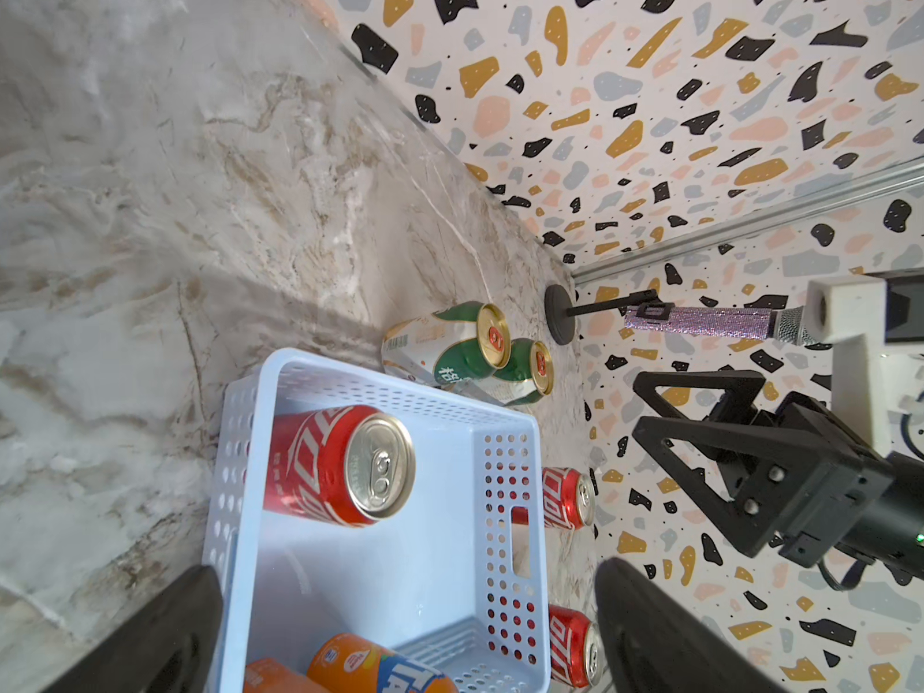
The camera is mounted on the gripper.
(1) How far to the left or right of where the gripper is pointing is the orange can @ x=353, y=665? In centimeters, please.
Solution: left: 3.5 cm
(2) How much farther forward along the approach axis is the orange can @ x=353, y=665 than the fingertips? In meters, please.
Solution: 0.085 m
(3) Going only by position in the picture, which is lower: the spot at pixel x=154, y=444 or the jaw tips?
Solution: the jaw tips
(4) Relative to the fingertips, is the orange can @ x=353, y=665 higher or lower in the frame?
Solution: lower
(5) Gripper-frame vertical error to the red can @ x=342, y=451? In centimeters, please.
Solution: down: 4.1 cm
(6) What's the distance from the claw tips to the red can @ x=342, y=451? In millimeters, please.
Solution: 110 mm
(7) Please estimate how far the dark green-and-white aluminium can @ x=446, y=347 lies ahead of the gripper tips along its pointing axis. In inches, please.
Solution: 9.2 in
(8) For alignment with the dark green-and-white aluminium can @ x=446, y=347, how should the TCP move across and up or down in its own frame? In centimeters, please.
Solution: right: 3.3 cm; down: 5.0 cm
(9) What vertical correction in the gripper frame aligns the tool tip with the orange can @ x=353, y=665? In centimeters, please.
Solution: down: 20.1 cm
